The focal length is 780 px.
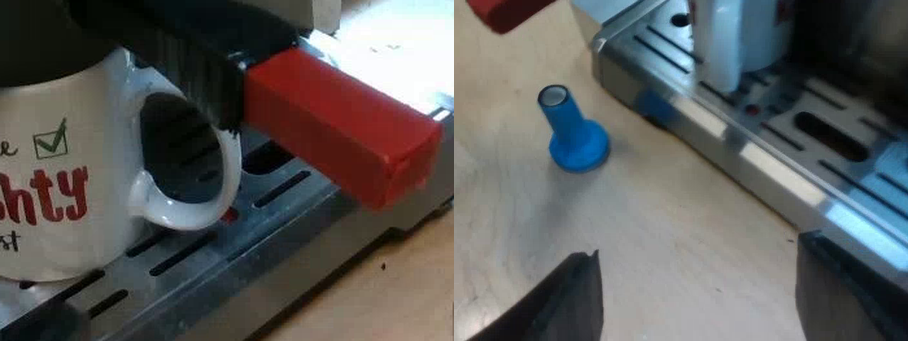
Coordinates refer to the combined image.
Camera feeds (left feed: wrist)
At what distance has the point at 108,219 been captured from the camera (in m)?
0.32

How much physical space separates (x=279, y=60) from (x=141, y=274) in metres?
0.16

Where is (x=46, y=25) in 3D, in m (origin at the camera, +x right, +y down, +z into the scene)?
(-0.069, -0.055, 0.304)

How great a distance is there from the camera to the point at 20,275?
324 millimetres

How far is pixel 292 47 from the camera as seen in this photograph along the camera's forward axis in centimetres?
19.9

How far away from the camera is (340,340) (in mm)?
369

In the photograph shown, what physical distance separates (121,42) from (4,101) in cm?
6.5

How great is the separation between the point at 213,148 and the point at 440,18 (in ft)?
0.97

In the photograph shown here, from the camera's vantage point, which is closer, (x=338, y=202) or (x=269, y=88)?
(x=269, y=88)

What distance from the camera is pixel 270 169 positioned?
1.285 feet

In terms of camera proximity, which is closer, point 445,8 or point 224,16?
point 224,16

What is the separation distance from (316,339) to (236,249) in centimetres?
6.7

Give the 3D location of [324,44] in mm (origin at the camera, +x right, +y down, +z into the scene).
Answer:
(60, -77, 479)

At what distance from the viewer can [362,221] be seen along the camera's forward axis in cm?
37.6

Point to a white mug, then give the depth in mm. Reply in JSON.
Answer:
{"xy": [28, 178], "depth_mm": 290}

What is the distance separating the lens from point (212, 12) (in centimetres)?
20.5

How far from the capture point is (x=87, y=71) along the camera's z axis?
0.28 m
